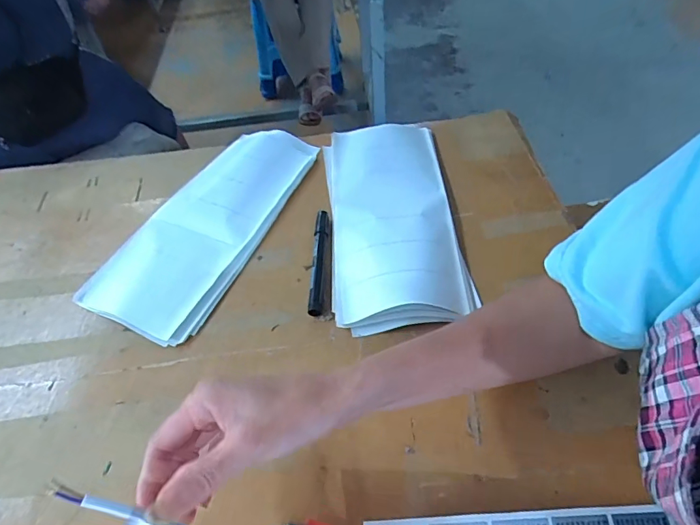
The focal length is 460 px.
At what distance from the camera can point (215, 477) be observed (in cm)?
25.2

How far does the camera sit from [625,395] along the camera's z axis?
0.375 meters

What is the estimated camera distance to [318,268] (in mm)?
477

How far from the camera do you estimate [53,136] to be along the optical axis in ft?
3.473

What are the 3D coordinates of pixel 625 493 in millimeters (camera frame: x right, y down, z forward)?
(200, 168, 333)

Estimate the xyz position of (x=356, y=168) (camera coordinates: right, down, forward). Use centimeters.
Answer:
(0.8, -11.9, 57.7)

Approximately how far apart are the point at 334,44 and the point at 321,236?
215.9 centimetres

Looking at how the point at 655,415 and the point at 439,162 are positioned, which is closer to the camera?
the point at 655,415

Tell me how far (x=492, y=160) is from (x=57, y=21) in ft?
3.124

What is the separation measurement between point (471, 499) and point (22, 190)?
2.134 ft

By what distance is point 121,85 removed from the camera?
4.004 ft

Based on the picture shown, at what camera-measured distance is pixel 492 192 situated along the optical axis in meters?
0.545

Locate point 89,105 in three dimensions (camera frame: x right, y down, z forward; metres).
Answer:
(-0.637, -0.384, 1.121)

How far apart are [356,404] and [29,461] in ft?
0.958

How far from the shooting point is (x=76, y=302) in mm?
481

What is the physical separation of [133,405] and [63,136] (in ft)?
3.052

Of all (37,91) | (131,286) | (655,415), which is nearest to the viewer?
(655,415)

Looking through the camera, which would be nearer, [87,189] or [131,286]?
[131,286]

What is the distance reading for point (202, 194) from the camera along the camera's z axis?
559mm

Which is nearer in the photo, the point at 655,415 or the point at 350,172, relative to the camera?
the point at 655,415

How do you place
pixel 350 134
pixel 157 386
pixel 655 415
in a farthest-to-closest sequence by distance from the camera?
1. pixel 350 134
2. pixel 157 386
3. pixel 655 415

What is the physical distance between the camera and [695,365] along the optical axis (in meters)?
0.223

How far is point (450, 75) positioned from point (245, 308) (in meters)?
2.304
